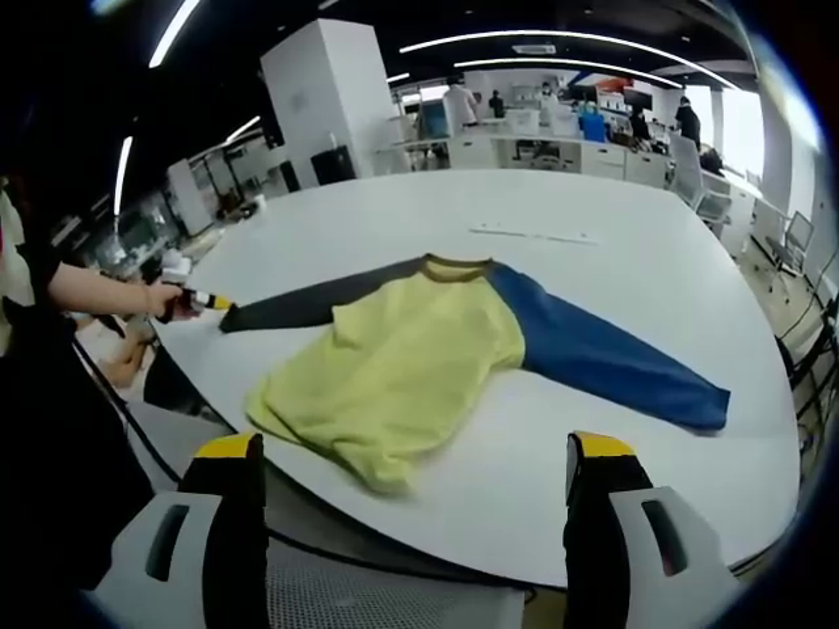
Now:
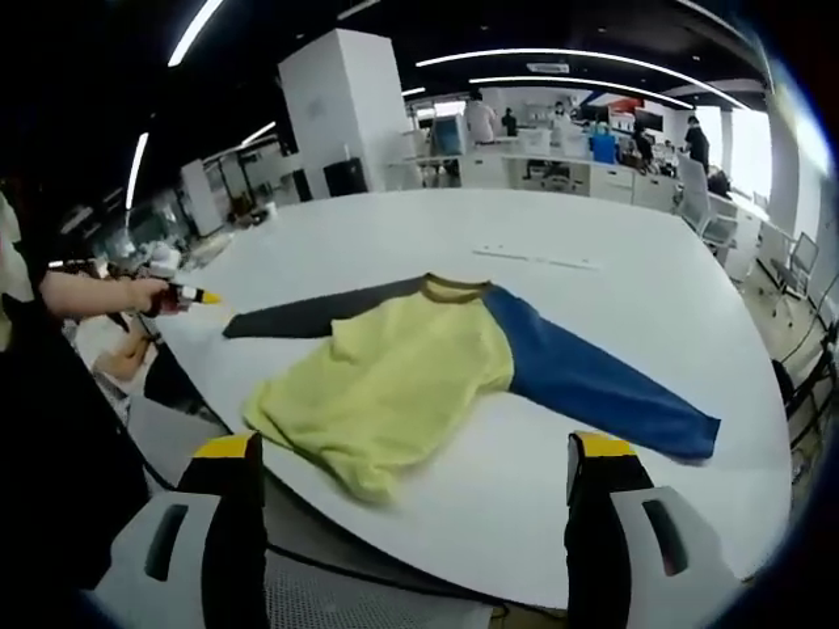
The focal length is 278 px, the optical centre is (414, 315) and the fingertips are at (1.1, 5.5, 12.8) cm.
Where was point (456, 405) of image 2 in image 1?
[469, 385]
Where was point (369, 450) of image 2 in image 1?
[380, 438]
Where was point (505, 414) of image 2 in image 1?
[519, 392]
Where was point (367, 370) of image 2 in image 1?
[371, 355]
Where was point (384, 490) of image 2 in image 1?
[402, 480]
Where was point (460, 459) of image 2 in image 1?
[477, 440]
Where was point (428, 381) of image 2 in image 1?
[436, 363]
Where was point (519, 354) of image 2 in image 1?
[529, 330]
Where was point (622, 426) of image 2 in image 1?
[635, 398]
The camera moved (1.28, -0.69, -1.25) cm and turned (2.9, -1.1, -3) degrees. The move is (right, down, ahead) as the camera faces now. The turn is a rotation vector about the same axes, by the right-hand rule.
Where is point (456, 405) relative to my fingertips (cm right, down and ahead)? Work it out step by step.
Match in image 1: (469, 385)
Lens distortion: small
With the camera's turn undone = (469, 385) rotated by (-2.9, 1.1, 3) degrees = (471, 403)
Shift in x = 471 - 456 = 15 px
Pixels from centre = 471 - 414 = 57 px
Depth = (focal length * move right - pixels from centre * move ahead) / shift = (278 * 1.28 - 57 * (-1.25)) / 15 = (355.84 - (-71.25)) / 15 = 427.09 / 15 = 28.5 cm
Right of the camera ≈ 4.6 cm
Down from the camera ≈ 9.7 cm
From the fingertips = (right, down, depth) - fingertips = (4.6, 9.7, 28.5) - (1.1, 5.5, 12.8) = (3.5, 4.2, 15.7) cm
Between the fingers? no
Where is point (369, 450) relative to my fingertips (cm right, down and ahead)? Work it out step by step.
Match in image 1: (380, 438)
Lens distortion: too large to triangulate
Estimated depth ≈ 26.0 cm
Right of the camera ≈ -4.7 cm
Down from the camera ≈ 13.9 cm
From the fingertips = (right, down, depth) - fingertips = (-4.7, 13.9, 26.0) - (1.1, 5.5, 12.8) = (-5.8, 8.4, 13.2) cm
Between the fingers? no
